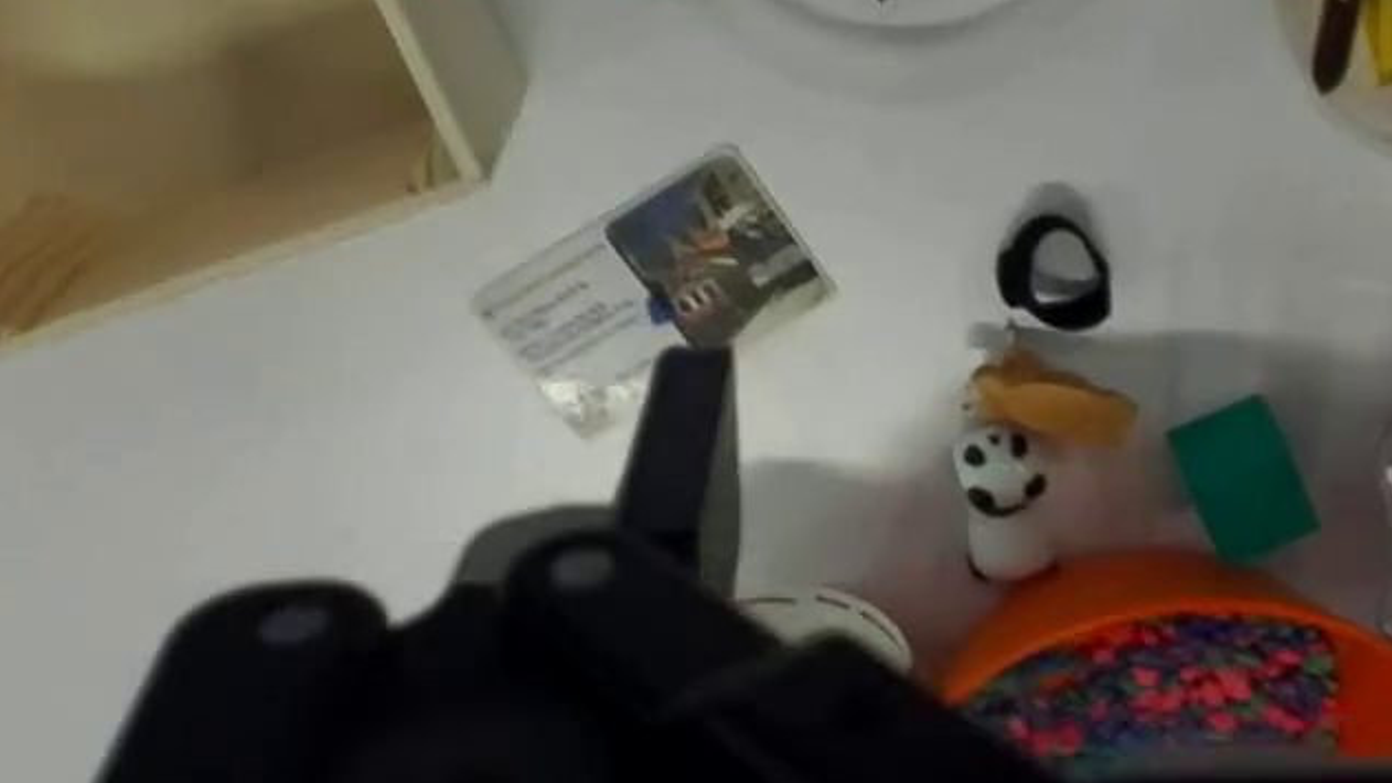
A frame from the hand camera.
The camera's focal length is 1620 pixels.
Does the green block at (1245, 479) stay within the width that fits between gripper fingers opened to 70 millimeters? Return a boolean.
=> True
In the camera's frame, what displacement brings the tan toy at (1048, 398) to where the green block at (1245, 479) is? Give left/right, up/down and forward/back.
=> 53 millimeters to the right, then 22 millimeters down, then 3 millimeters back.
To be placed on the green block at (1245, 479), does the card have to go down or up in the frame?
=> Down.
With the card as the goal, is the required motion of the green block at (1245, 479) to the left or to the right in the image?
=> Left.
